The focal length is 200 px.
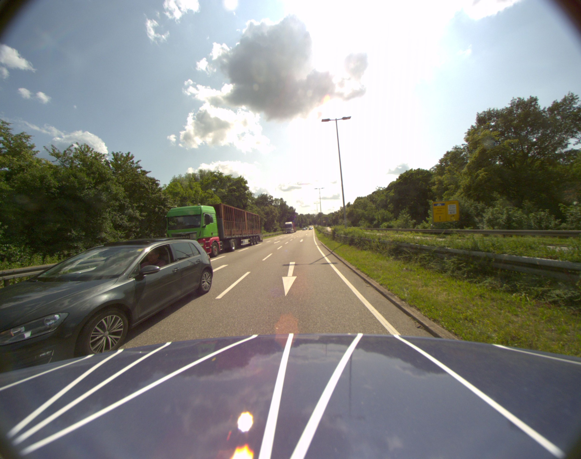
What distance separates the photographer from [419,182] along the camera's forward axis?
196 ft

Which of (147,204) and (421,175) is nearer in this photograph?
(147,204)

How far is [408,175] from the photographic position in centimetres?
5789

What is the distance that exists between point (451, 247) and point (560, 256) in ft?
6.48

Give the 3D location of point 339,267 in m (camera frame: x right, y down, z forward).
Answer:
(1.98, 1.48, 8.46)

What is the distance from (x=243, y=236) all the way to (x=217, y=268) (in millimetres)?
10473

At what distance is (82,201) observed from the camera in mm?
11038

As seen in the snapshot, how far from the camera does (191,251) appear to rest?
16.4 feet

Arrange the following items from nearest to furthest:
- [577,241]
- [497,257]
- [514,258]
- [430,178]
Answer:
[514,258] → [497,257] → [577,241] → [430,178]

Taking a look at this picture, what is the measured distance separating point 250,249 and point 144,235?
8877 mm

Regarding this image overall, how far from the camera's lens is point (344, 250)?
1268cm

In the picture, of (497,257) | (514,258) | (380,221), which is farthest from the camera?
(380,221)

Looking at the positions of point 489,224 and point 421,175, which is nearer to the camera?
point 489,224

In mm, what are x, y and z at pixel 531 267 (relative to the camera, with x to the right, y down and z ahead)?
(4037, 596, 3429)

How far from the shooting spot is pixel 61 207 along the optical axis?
35.7 feet

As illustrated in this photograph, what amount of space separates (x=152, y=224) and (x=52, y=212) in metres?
7.63

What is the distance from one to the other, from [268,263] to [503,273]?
8.22 meters

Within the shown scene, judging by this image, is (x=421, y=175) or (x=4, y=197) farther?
(x=421, y=175)

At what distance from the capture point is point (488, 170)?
23.0 m

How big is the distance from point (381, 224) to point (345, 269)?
150 ft

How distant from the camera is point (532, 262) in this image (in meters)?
3.56

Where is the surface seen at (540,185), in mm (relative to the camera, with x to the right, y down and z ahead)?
(28144, -5277, 23045)

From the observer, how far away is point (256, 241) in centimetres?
2531
